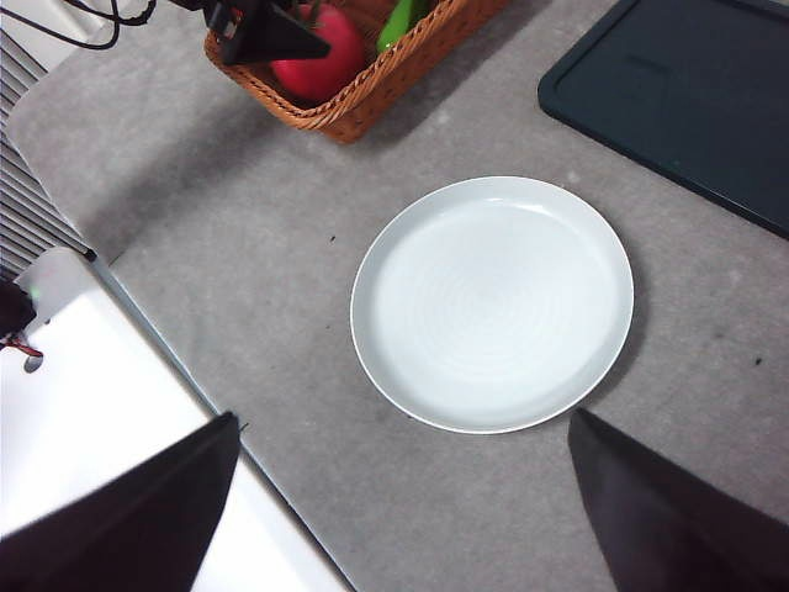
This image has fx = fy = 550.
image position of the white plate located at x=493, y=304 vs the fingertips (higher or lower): Higher.
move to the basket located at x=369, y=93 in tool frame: Left 0.027m, up 0.062m, forward 0.348m.
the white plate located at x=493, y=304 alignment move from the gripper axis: Right 0.060m, down 0.070m.
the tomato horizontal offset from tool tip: Left 0.066m.
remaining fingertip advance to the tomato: 0.383m.
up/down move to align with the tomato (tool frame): Up 0.083m.
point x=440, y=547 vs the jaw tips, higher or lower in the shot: Lower.
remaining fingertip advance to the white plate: 0.245m.
